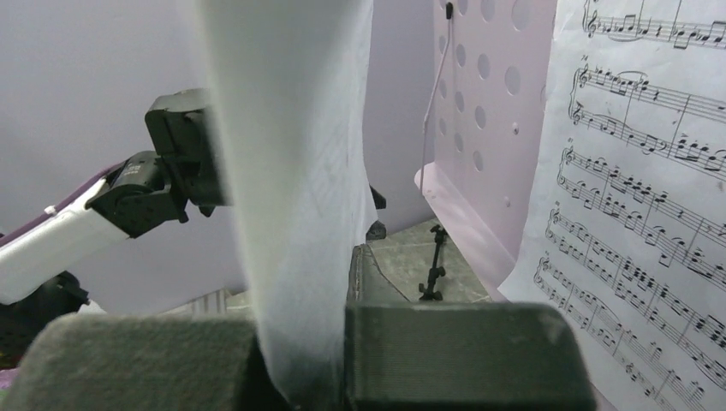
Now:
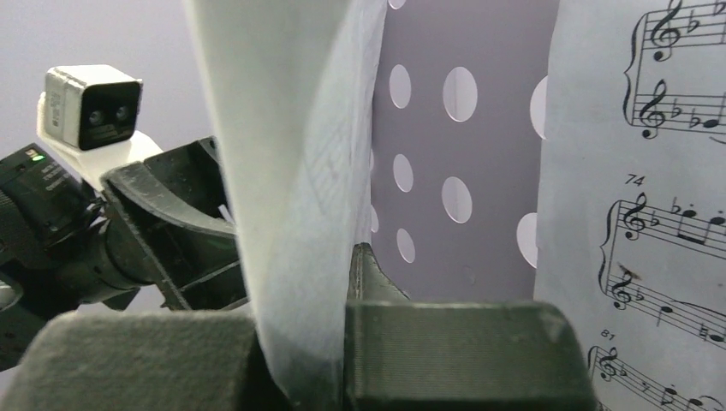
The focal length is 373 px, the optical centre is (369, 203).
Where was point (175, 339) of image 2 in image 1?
on the gripper
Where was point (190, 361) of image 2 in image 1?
on the gripper
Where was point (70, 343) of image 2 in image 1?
on the gripper
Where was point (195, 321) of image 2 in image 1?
on the gripper
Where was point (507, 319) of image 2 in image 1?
on the gripper
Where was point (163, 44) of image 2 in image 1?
out of view
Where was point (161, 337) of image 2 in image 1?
on the gripper
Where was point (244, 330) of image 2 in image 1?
on the gripper
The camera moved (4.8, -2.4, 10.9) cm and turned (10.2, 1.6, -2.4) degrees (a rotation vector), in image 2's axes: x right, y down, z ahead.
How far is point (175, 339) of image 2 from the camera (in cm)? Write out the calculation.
Match in image 1: it moves with the camera, so can't triangulate
Estimated depth ≈ 3.2 cm
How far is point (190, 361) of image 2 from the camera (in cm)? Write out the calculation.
Match in image 1: it moves with the camera, so can't triangulate
Estimated depth ≈ 3.0 cm
